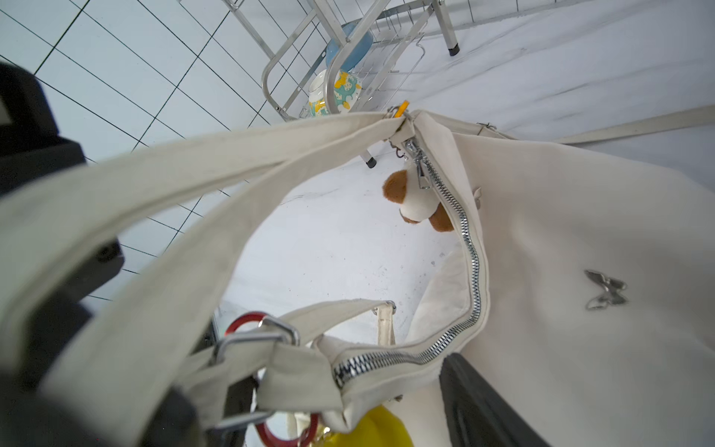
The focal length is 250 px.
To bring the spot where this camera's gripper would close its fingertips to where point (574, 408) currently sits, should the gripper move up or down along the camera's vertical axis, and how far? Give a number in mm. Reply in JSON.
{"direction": "down", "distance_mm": 74}

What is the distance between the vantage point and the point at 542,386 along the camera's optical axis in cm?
19.6

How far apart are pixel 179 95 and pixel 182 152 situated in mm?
681

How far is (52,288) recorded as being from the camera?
50mm

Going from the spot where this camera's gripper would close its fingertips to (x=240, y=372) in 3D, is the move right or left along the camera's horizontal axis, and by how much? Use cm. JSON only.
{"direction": "left", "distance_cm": 3.6}

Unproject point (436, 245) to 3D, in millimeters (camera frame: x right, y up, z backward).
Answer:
(106, -24, -299)

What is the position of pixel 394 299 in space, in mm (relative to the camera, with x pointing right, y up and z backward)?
(55, -86, -302)

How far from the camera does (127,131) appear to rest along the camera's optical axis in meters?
0.56

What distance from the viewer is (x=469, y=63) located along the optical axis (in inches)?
15.61

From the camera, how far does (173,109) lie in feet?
1.94

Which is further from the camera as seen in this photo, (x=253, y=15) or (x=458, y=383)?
(x=253, y=15)

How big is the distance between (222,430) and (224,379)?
1.4 cm

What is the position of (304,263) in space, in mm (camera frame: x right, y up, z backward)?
(-77, -65, -439)

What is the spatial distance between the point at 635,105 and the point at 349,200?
343mm

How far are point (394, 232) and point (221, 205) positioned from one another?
0.29 metres

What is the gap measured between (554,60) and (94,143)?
2.750 ft

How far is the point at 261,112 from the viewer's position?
0.69 metres

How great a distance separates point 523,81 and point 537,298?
260 millimetres

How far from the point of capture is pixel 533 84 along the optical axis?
0.31 meters

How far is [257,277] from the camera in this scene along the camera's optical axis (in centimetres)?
51.0

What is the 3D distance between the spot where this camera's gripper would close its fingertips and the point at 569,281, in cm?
22.2

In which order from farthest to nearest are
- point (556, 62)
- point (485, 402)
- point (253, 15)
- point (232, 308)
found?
1. point (253, 15)
2. point (232, 308)
3. point (556, 62)
4. point (485, 402)

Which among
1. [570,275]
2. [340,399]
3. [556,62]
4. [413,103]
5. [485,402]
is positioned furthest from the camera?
[413,103]

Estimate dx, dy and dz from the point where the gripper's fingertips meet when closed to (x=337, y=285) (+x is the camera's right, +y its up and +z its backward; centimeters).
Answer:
(-1.6, -3.4, -27.2)

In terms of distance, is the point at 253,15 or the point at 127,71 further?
the point at 253,15

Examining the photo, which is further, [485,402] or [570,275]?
[570,275]

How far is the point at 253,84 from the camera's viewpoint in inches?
26.04
